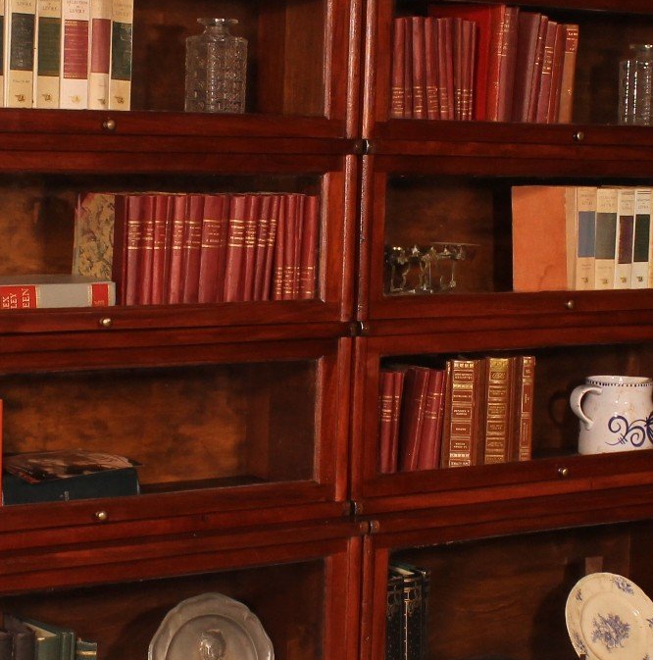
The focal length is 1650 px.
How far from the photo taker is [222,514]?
2.90 meters

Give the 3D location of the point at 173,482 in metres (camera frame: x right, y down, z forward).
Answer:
(-0.28, 0.28, 2.96)

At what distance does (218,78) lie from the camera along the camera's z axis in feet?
9.68

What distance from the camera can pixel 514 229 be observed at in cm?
333

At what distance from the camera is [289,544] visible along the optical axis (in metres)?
2.96

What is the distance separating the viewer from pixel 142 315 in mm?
2779

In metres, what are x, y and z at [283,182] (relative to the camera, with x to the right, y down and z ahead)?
(-0.08, -0.26, 2.97)

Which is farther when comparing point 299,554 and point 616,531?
point 616,531

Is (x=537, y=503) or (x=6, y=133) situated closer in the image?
(x=6, y=133)

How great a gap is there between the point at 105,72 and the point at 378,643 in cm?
117

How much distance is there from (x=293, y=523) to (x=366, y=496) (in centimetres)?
16

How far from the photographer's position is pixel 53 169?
2701mm

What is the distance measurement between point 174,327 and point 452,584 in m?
0.94

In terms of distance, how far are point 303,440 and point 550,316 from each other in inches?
23.6

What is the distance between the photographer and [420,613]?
10.6 ft

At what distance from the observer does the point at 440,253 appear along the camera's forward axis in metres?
3.20

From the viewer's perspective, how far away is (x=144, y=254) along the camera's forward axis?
2841 mm

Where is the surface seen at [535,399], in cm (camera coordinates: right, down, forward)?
(43, 14, 340)

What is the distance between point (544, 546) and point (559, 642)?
229mm

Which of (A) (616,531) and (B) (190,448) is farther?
(A) (616,531)

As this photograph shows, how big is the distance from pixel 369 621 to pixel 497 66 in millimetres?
1088
